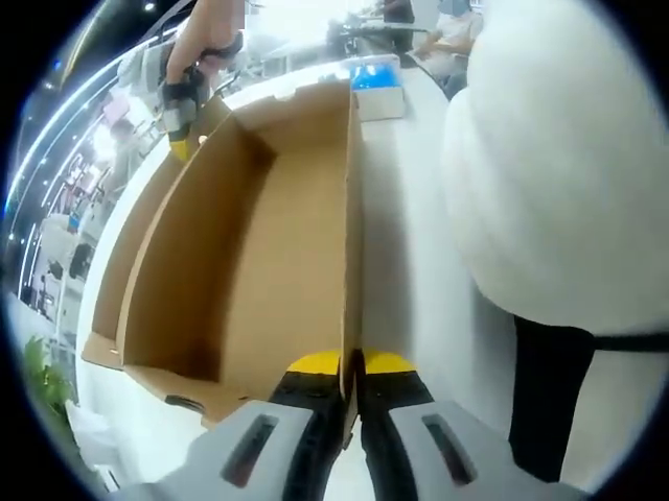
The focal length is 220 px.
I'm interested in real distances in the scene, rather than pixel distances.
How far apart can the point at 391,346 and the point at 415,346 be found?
0.02 metres

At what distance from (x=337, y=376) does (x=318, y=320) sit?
8.3 cm

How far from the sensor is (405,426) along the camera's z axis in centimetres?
4.8

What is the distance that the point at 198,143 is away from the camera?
231mm

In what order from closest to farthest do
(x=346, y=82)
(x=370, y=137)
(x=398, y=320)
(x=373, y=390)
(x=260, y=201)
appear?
(x=373, y=390) < (x=398, y=320) < (x=346, y=82) < (x=260, y=201) < (x=370, y=137)

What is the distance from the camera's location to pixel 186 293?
0.15 metres

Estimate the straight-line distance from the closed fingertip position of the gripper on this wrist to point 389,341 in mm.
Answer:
44

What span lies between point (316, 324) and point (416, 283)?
0.272 ft

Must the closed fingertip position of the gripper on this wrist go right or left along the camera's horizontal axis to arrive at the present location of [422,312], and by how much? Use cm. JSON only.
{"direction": "right", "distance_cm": 5.9}

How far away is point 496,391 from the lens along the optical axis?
0.11 meters

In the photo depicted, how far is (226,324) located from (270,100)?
0.788ft

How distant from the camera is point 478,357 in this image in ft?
0.42

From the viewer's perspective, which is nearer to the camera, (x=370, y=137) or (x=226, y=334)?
(x=226, y=334)

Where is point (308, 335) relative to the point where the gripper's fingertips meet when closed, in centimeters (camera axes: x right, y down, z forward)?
(-2.6, 1.1, 3.2)

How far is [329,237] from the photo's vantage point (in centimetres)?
19.3

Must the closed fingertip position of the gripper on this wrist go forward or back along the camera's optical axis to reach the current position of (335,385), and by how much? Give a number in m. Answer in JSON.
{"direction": "back", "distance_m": 0.051}

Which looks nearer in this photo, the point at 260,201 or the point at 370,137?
the point at 260,201

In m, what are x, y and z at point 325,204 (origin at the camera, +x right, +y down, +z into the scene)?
(-0.020, -0.049, 0.212)

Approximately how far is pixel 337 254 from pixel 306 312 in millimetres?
54

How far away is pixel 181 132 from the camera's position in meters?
0.19

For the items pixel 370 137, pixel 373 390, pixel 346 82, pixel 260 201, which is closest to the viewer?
pixel 373 390

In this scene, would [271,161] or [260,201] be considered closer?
[260,201]

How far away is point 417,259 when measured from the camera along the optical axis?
17.4 cm

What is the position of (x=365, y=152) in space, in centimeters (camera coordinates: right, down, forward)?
(2.3, -12.2, 24.6)

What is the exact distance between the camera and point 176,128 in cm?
18.0

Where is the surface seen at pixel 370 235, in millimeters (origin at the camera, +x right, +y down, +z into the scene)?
(21, -16, 192)

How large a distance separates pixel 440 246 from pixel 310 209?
4.93 inches
